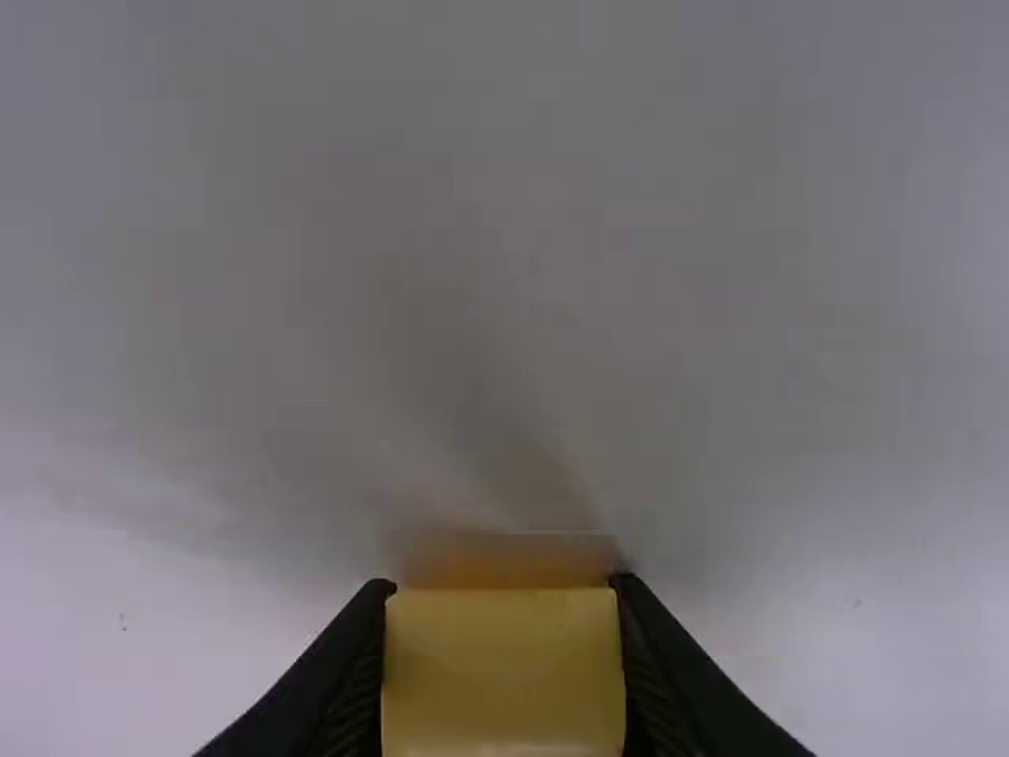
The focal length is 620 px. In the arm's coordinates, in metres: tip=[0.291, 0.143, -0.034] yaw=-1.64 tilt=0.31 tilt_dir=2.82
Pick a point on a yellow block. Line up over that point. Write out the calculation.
Yellow block: at (505, 680)
Going straight down, the gripper lands at: (514, 575)
Offset right in the picture ≈ 0.000 m
Offset up in the picture ≈ 0.008 m, after correcting for the viewing angle (in raw pixels, the point is below the landing spot)
Picture right, in the arm's axes = (cos(yaw), sin(yaw)) = (cos(-1.64), sin(-1.64)) = (-0.069, -0.998)
Picture up, in the arm's axes = (-sin(yaw), cos(yaw)) = (0.998, -0.069)
Move = offset right × picture right + offset up × picture up = 0.000 × (-0.069, -0.998) + 0.008 × (0.998, -0.069) = (0.008, -0.001) m
Target = tip + move = (0.291, 0.143) + (0.008, -0.001) = (0.299, 0.142) m
Distance to move = √(0.008² + (-0.001)²) = 0.008 m
Already lined up (within 0.02 m)? 0.008 < 0.02, so yes
